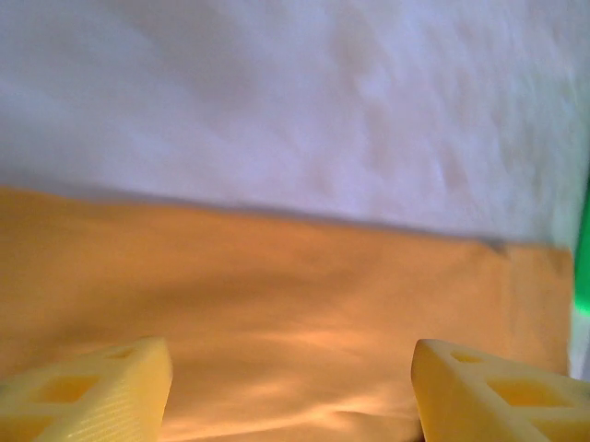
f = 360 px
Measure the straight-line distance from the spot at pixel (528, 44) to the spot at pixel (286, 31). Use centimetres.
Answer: 26.4 centimetres.
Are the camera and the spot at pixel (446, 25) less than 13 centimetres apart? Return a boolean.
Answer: False
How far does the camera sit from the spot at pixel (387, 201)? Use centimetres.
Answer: 22.7 centimetres.
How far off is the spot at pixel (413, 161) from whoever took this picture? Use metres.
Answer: 0.237 metres.
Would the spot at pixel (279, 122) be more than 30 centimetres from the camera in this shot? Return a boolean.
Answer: False
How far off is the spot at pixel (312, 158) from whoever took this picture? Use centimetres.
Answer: 18.7 centimetres.
